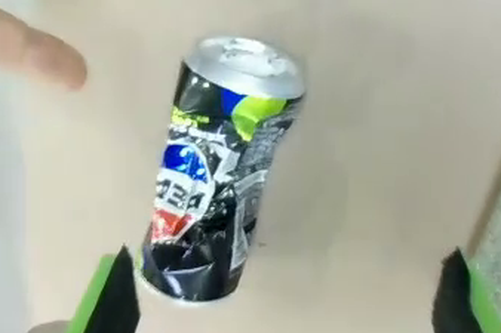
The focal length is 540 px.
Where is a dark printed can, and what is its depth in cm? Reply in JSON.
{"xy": [226, 173], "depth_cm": 21.5}
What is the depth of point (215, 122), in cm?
20.3
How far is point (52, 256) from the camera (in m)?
0.314
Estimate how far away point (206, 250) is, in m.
0.225
